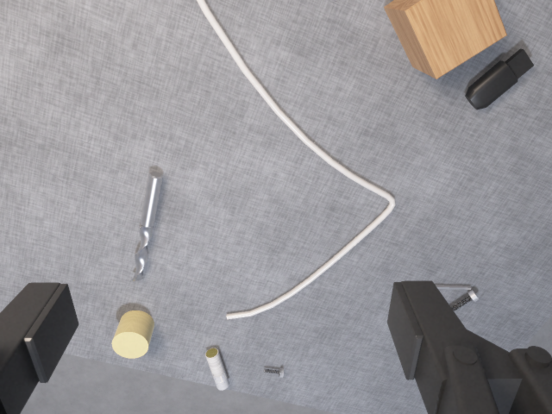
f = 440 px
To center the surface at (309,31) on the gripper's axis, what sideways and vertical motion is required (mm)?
40 mm to the right and 40 mm up in the end effector's frame.
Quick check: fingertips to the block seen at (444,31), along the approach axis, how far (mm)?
Close to 211 mm.
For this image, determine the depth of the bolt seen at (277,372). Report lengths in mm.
Somewhere near 480 mm.
